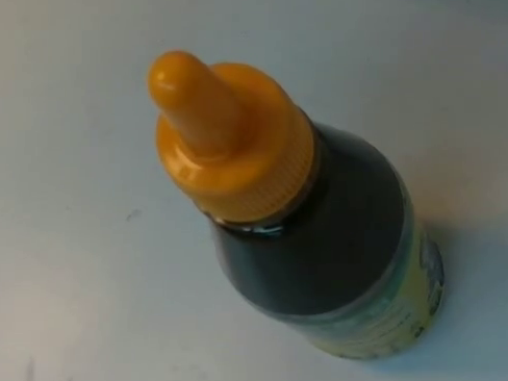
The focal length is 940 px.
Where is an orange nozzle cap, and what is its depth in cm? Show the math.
Pixel: (235, 137)
Endpoints: (173, 183), (274, 82)
Span in pixels = sqrt((274 - 173)^2 + (183 - 82)^2) = 143 px
Physical span: about 3.2 cm
Distance from the camera = focal length * physical span / span in pixels = 940 * 3.2 / 143 = 21.0 cm
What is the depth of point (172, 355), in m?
0.384
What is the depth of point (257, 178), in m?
0.207
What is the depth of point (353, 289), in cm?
26.3
